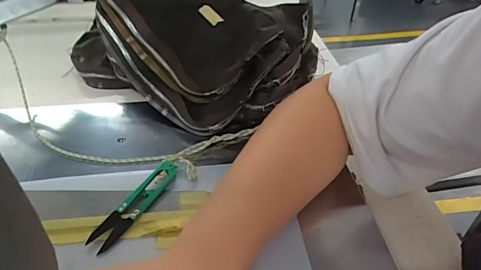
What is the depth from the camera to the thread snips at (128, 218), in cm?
35.0
